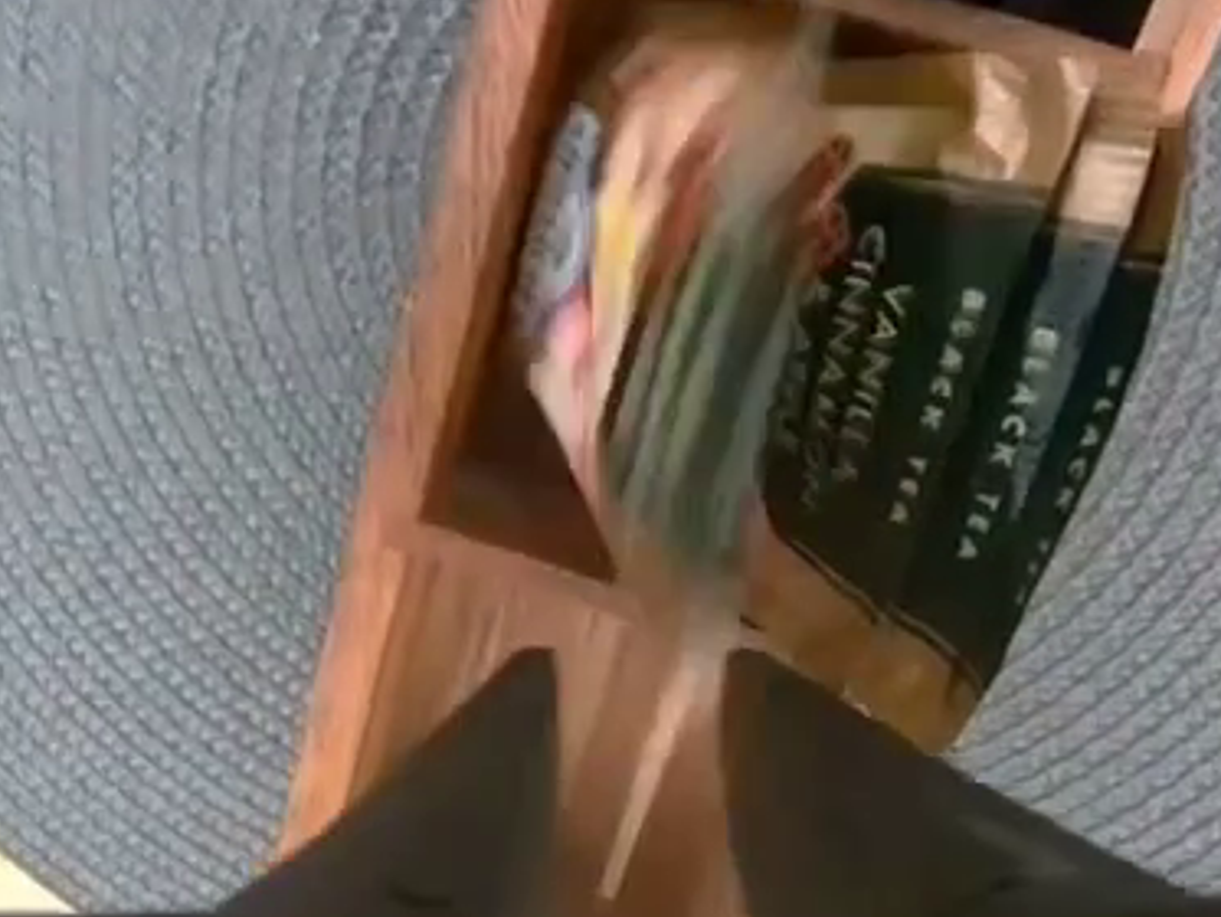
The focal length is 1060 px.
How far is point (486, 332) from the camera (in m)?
0.140
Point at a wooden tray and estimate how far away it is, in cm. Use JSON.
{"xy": [430, 594], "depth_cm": 16.0}
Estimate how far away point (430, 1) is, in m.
0.167
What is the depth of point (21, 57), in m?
0.178
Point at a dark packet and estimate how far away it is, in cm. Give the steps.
Position in the image: (1068, 345)
Edges: (944, 646), (1158, 132)
Apparent size = √((1158 − 944)² + (646 − 132)²) = 557 px
Actual size ≈ 5.1 cm
Depth = focal length × actual size ÷ apparent size = 1060 × 5.1 ÷ 557 = 9.7 cm
